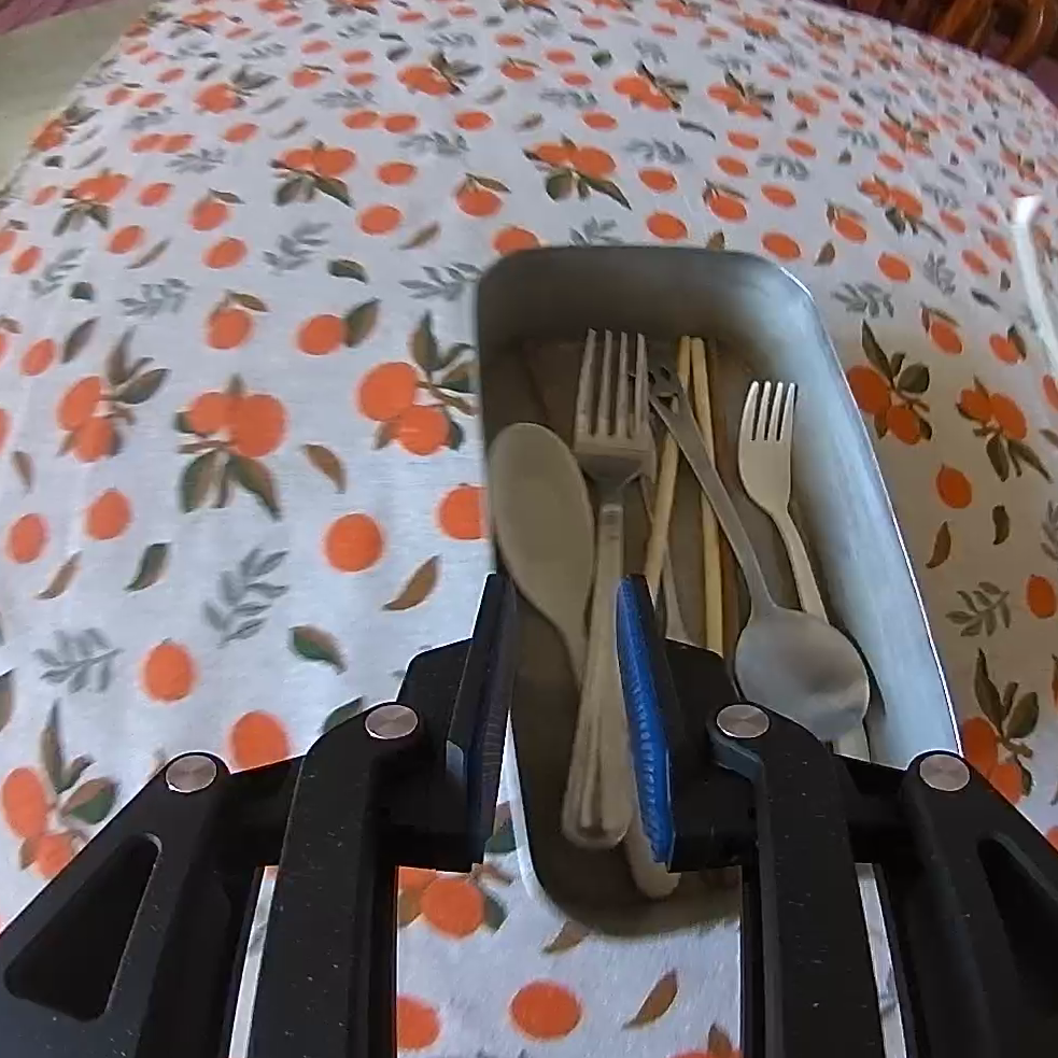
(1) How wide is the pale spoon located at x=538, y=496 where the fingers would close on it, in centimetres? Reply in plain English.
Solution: In reality, the pale spoon located at x=538, y=496 is 3.0 cm wide.
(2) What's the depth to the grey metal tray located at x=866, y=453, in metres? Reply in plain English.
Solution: The grey metal tray located at x=866, y=453 sits 0.196 m from the camera.
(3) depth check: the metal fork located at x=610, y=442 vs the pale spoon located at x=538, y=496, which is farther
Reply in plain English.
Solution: Comparing how far the metal fork located at x=610, y=442 and the pale spoon located at x=538, y=496 are from the camera, the farther is the metal fork.
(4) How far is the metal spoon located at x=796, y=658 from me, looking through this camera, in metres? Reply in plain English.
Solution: From the lens, the metal spoon located at x=796, y=658 is about 0.188 m away.
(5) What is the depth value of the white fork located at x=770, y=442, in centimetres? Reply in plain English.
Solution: Relative to the camera, the white fork located at x=770, y=442 sits at a depth of 24.4 cm.
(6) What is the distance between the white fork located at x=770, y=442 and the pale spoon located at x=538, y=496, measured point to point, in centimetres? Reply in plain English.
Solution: The real-world distance between the white fork located at x=770, y=442 and the pale spoon located at x=538, y=496 is approximately 9.3 cm.
